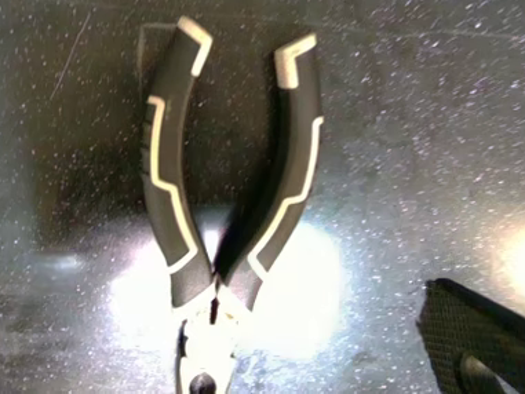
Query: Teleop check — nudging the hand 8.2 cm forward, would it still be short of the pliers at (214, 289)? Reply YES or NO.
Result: NO
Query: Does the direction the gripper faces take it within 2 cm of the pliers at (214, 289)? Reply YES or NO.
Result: NO
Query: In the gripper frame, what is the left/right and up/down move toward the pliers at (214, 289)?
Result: 0.3 cm to the right, 3.2 cm down
